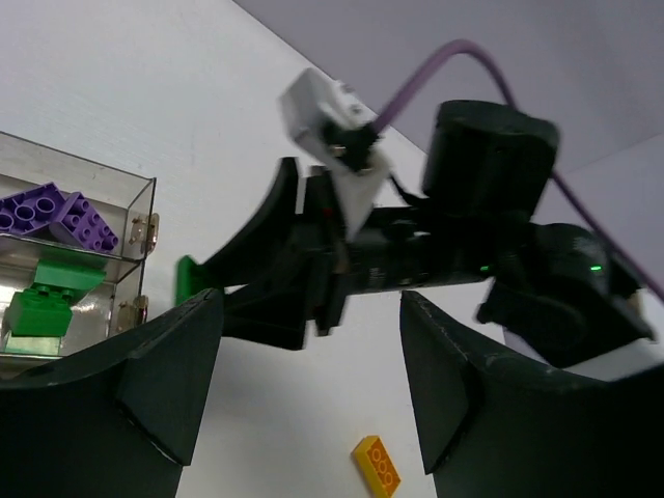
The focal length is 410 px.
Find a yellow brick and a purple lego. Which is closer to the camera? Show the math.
Yellow brick: at (371, 457), depth ≈ 47.6 cm
Purple lego: at (26, 212), depth ≈ 32.3 cm
Comparison: 32.3 < 47.6
Answer: purple lego
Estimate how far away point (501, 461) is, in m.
0.065
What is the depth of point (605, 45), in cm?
66.4
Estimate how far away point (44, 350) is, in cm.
28.3
